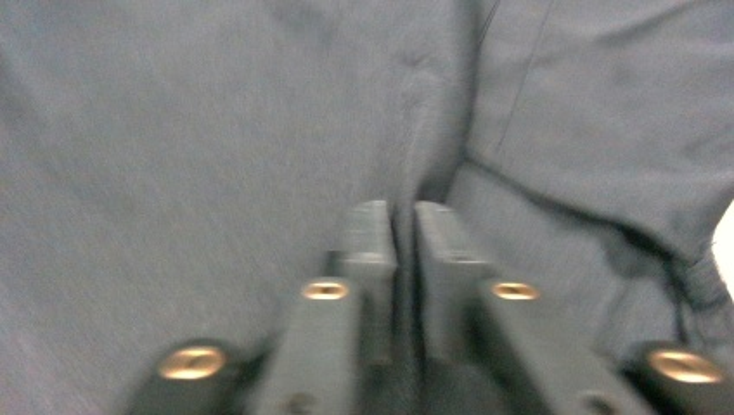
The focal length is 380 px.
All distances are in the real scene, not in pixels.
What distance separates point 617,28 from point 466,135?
103 mm

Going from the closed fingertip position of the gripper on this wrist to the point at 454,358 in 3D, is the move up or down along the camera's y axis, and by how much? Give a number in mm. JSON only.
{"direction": "down", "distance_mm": 26}

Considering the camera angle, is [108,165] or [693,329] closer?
[693,329]

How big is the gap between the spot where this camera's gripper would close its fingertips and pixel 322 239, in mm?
31

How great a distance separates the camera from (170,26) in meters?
0.190

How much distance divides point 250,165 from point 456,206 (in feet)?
0.277

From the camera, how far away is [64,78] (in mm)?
176

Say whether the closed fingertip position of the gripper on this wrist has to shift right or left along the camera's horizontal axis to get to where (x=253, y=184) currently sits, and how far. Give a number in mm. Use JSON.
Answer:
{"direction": "left", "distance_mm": 53}

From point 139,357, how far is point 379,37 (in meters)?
0.165

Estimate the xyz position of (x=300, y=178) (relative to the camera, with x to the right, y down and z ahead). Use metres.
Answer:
(-0.026, -0.011, 0.150)

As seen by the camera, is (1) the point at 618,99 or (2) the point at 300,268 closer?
(2) the point at 300,268

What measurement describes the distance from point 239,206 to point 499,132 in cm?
11.3

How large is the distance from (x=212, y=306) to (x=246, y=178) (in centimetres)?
5.4

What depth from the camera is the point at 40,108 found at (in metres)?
0.168

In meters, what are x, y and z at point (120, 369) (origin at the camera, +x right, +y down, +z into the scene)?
(-0.067, 0.044, 0.102)

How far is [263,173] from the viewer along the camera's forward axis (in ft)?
0.497

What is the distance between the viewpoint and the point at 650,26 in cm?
18.7

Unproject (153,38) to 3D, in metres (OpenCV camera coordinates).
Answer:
(-0.106, -0.084, 0.186)

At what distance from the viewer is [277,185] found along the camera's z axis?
5.82 inches

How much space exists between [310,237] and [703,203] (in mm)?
134

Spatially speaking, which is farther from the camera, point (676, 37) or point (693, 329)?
point (676, 37)

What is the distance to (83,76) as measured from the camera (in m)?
0.176

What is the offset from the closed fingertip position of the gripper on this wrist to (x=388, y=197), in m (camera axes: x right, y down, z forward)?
(-0.001, -0.010, 0.026)

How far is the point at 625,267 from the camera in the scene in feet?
0.389

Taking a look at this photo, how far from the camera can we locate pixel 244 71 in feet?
0.582
